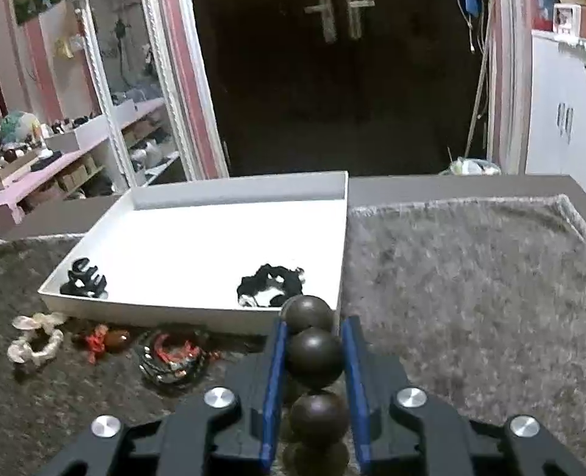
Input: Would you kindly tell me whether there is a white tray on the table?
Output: Yes, there is a white tray on the table.
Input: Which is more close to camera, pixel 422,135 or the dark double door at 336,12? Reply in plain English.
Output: The dark double door at 336,12 is closer.
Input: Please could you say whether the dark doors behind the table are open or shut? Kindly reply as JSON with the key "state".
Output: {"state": "shut"}
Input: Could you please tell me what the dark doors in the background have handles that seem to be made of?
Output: The door handles seem to be made of metal.
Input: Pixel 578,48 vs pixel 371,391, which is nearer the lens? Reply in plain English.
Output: Pixel 371,391 sits closer.
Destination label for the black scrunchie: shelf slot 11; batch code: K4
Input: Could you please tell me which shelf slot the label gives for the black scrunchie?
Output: Shelf slot 11
